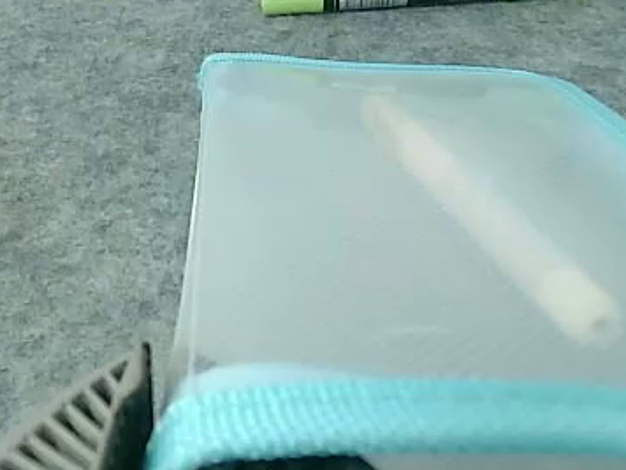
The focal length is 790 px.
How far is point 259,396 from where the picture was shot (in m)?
0.104

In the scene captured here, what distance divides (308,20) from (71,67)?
0.098 m

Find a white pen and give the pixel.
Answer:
(491,224)

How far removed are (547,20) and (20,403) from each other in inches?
9.77

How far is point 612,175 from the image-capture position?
0.815 feet

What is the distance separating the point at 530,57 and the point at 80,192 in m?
0.177

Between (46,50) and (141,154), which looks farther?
(46,50)

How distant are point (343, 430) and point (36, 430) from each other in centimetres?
4.0

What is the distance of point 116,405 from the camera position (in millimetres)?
108

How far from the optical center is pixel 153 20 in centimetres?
32.8

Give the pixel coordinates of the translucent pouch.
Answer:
(385, 268)

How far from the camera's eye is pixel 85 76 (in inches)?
11.96

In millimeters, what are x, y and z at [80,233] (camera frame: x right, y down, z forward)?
(-75, -1, 251)

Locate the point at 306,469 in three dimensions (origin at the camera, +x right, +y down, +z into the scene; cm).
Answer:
(-0.1, 3.0, 10.1)

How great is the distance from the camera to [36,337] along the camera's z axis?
8.84 inches

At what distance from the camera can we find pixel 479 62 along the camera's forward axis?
1.021 ft

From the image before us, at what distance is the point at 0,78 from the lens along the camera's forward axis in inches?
11.91

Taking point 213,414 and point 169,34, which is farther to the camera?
point 169,34
